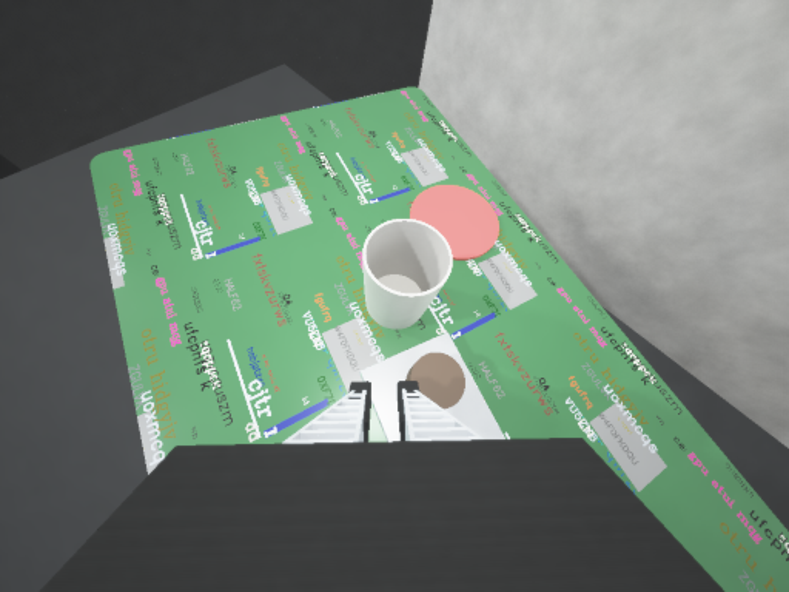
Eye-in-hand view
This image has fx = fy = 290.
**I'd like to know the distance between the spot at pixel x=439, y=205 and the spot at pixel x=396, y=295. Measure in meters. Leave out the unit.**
0.162

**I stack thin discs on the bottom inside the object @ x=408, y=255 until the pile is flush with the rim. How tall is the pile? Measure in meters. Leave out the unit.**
0.072

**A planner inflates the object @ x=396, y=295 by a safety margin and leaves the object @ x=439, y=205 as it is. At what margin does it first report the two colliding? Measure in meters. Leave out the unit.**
0.038

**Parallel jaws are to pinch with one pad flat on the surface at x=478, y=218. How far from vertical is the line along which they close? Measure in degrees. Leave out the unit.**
0

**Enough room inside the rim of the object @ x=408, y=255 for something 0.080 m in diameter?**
no

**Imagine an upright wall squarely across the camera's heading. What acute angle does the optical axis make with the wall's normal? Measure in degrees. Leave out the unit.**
65

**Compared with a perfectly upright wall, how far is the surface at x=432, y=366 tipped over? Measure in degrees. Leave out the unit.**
90

